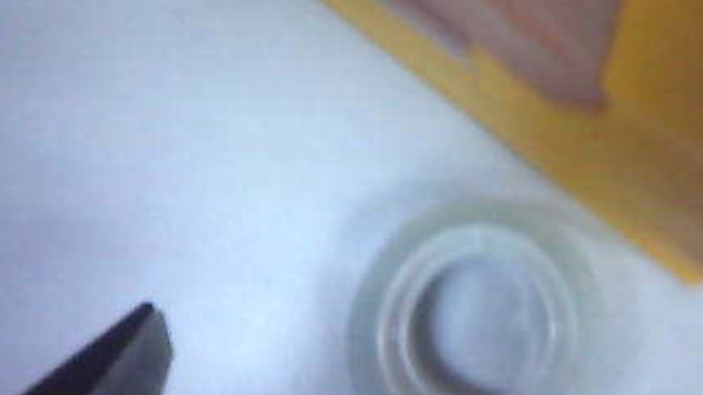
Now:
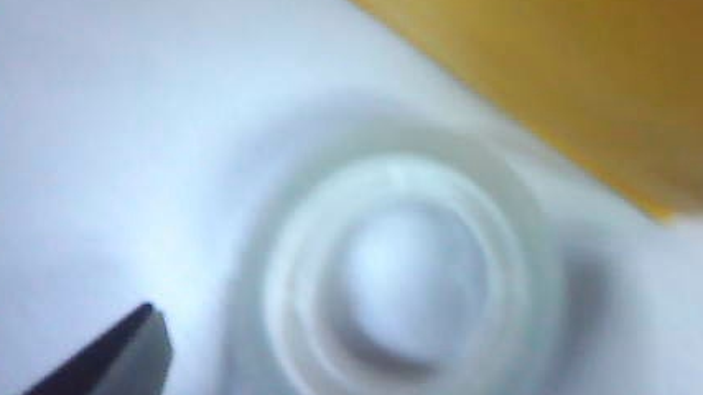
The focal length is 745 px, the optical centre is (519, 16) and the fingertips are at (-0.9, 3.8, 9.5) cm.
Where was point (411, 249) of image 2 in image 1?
[483, 297]
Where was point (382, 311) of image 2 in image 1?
[458, 346]
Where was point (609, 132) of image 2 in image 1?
[649, 216]
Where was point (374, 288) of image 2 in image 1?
[452, 327]
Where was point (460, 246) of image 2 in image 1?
[523, 297]
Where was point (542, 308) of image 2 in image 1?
[588, 350]
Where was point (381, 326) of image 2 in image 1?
[456, 357]
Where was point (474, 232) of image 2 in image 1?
[538, 288]
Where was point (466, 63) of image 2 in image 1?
[540, 154]
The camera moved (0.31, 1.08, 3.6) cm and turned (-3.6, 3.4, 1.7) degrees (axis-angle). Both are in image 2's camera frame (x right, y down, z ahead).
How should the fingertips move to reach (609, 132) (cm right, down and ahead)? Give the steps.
Same point in image 1: (649, 216)
Lens distortion: small
With the camera's turn undone = (649, 216) rotated by (3.6, -3.4, -1.7) degrees = (607, 162)
Disparity in y = 162 - 132 = 30 px
Pixels from centre = 162 - 16 = 146 px
Depth = (focal length * move down - pixels from centre * move ahead) / disparity = (745 * 1.08 - 146 * 3.6) / 30 = (804.6 - 525.6) / 30 = 279 / 30 = 9.3 cm
Right of the camera = (x - centre x) * depth / focal length = (609 - 519) * 9.3 / 745 = 1.1 cm
Down from the camera = (y - centre y) * depth / focal length = (132 - 16) * 9.3 / 745 = 1.4 cm
From the fingertips = (right, down, depth) - fingertips = (1.1, 1.4, 9.3) - (-0.9, 3.8, 9.5) = (2.0, -2.4, -0.2) cm
Is that point where the fingertips would close? no
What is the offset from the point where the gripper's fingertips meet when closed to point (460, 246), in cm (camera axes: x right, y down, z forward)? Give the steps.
Same point in image 1: (523, 297)
Lens distortion: small
With the camera's turn undone = (523, 297) rotated by (3.6, -3.4, -1.7) degrees = (487, 245)
Disparity in x = 487 - 460 = 27 px
Pixels from centre = 487 - 519 = -32 px
Depth = (focal length * move right - pixels from centre * move ahead) / disparity = (745 * 0.31 - (-32) * 3.6) / 27 = (230.95 - (-115.2)) / 27 = 346.15 / 27 = 12.8 cm
Right of the camera = (x - centre x) * depth / focal length = (460 - 519) * 12.8 / 745 = -1.0 cm
Down from the camera = (y - centre y) * depth / focal length = (246 - 16) * 12.8 / 745 = 4.0 cm
From the fingertips = (right, down, depth) - fingertips = (-1.0, 4.0, 12.8) - (-0.9, 3.8, 9.5) = (-0.1, 0.2, 3.3) cm
Is that point where the fingertips would close? no
